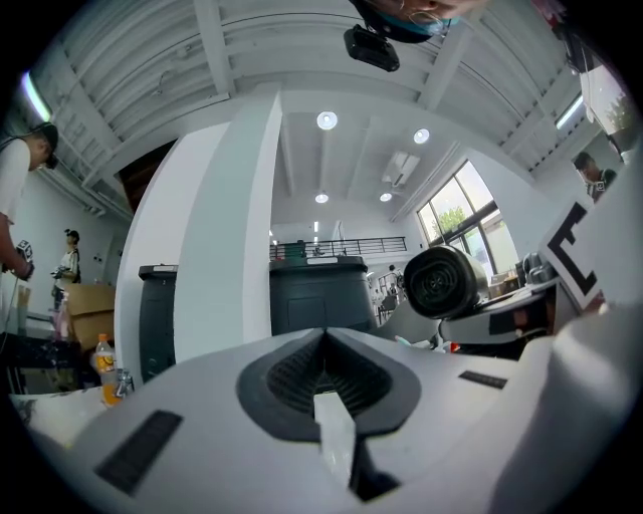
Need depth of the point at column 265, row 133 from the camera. Its depth is about 0.525 metres.
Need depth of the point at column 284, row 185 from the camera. Its depth is about 5.758 metres.
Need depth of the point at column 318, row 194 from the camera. Its depth is about 6.177 metres.
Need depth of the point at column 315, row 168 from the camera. Its depth is about 5.065 metres.
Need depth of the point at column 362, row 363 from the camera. Its depth is about 0.068 metres.
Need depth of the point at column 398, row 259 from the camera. Its depth is about 6.490 metres.
